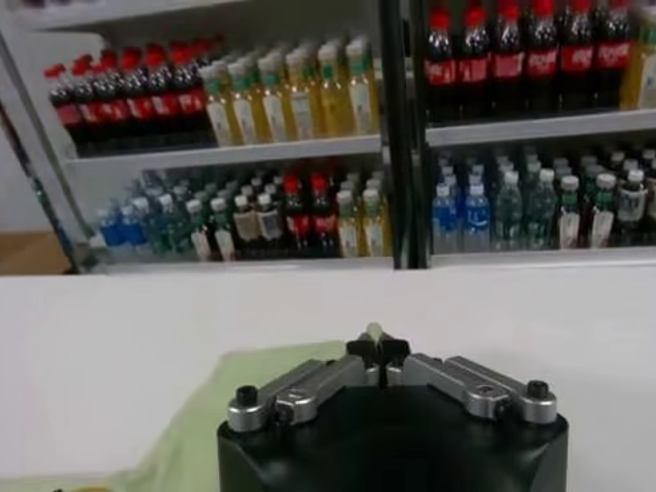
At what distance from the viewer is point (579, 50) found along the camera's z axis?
901 mm

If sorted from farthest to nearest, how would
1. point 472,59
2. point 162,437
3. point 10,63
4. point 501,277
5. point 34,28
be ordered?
point 10,63 → point 34,28 → point 472,59 → point 501,277 → point 162,437

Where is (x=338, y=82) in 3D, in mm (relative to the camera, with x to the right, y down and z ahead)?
(28, -389, 1055)

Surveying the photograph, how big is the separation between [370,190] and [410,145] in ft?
0.707

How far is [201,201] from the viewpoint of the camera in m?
1.302

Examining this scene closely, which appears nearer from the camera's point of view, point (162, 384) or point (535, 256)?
point (162, 384)

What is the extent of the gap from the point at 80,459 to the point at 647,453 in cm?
32.9

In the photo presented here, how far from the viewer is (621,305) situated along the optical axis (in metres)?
0.311

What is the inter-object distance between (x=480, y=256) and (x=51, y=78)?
121.4 cm

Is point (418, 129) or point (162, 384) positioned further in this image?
point (418, 129)

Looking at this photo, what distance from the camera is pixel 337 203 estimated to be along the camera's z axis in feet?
3.917

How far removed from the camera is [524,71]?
95.2 centimetres

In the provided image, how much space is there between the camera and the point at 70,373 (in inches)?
13.91

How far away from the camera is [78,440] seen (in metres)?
0.294

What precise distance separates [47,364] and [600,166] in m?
1.187

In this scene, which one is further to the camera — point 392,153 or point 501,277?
point 392,153

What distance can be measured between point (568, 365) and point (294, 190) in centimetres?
97.9

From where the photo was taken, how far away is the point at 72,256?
4.400ft

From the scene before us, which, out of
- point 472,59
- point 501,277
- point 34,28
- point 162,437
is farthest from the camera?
point 34,28

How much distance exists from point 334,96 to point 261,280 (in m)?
0.763

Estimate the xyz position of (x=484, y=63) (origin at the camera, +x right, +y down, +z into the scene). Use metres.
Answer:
(0.350, -0.407, 0.960)

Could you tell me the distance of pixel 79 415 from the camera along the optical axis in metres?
0.314

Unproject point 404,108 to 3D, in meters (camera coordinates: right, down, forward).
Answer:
(0.164, -0.291, 0.931)
